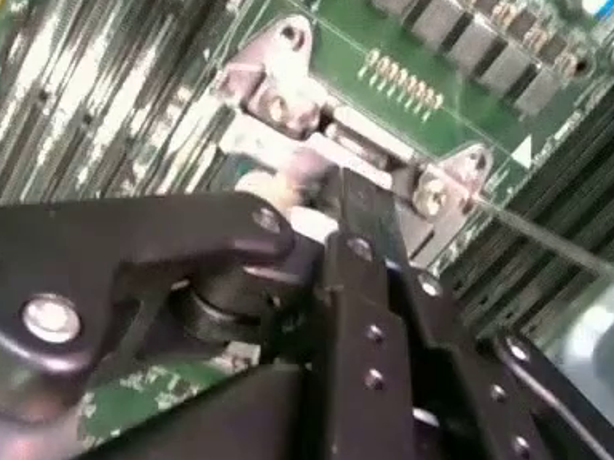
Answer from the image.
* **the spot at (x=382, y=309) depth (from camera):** 101 mm.
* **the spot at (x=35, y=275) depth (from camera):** 74 mm.
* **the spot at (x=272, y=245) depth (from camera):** 110 mm.
